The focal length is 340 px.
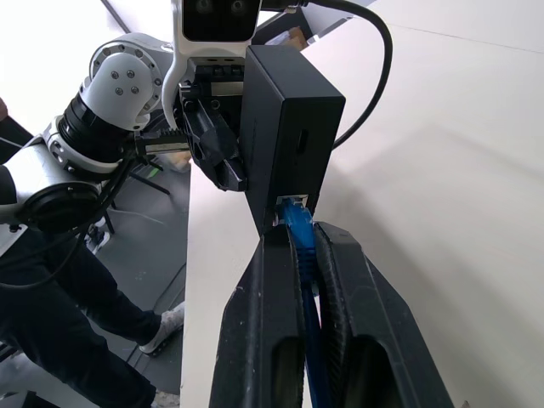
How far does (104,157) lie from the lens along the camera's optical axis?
0.909 feet

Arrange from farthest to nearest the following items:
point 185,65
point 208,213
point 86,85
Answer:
point 208,213 → point 86,85 → point 185,65

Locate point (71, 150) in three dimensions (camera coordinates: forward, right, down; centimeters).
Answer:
(26.6, -15.6, -4.2)

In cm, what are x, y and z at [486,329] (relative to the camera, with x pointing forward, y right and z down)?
(17.0, 11.2, 6.5)

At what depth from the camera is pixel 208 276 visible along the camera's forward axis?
30.9 cm

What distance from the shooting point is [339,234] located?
84 millimetres

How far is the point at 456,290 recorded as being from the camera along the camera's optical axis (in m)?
0.190

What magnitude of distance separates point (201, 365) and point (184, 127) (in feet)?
0.565

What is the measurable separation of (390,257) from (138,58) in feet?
0.733

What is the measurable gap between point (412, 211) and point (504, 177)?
0.062 metres

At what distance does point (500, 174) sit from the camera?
0.227 metres

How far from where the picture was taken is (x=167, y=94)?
18.9 cm

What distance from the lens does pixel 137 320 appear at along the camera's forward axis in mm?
1045

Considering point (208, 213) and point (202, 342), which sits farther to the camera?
point (208, 213)

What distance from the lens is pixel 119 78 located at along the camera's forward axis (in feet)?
0.774

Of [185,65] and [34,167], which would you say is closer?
[185,65]
